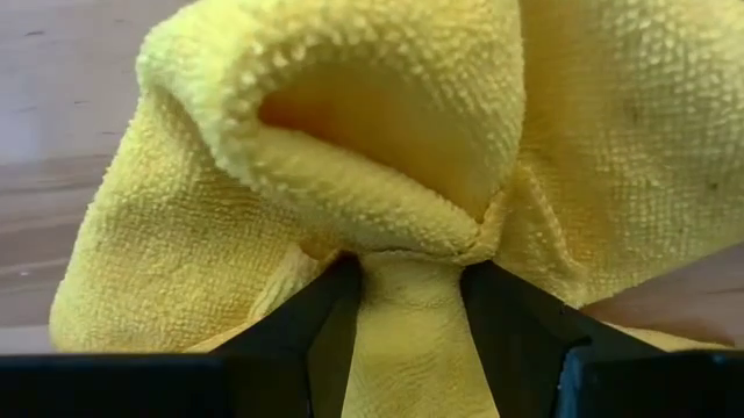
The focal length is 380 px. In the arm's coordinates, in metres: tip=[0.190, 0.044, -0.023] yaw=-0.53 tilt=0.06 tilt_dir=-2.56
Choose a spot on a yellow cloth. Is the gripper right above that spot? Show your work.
Yellow cloth: at (437, 135)
Where the gripper would land: (415, 274)
Error right in the picture ≈ 0.002 m
Error up in the picture ≈ 0.044 m
Picture right, in the arm's axes = (cos(yaw), sin(yaw)) = (cos(-0.53), sin(-0.53)) = (0.863, -0.506)
Picture up, in the arm's axes = (-sin(yaw), cos(yaw)) = (0.506, 0.863)
Move = error right * picture right + error up * picture up = 0.002 * (0.863, -0.506) + 0.044 * (0.506, 0.863) = (0.024, 0.037) m
Goal = tip + move = (0.190, 0.044) + (0.024, 0.037) = (0.214, 0.081) m
Length of the move = sqrt(0.024^2 + 0.037^2) = 0.044 m
Lined up (within 0.02 m)? 0.044 >= 0.02, so no
